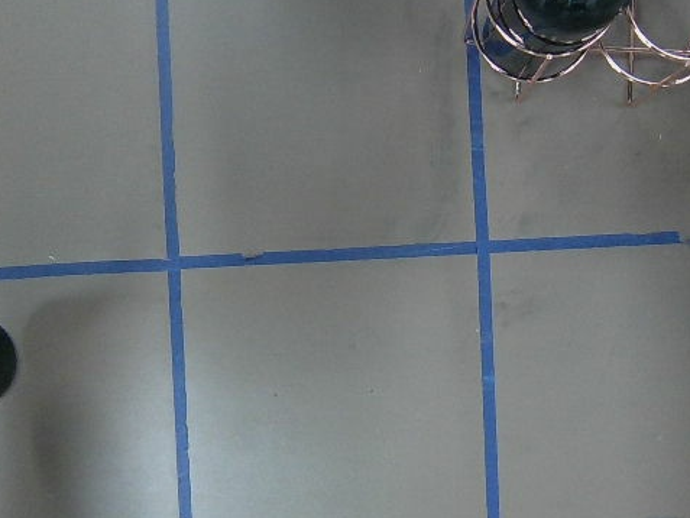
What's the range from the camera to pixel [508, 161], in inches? 20.8 inches or so.
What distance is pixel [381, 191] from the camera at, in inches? I'd estimate 21.1 inches.
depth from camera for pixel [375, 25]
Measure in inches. Maybe 21.2 inches.
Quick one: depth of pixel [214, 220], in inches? Roughly 21.4 inches.
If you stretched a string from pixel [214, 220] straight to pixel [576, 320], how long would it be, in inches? Roughly 11.7 inches in a straight line.
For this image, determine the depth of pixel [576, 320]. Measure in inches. Its depth is about 20.5 inches.
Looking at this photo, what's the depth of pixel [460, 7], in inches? 21.1 inches from the camera.
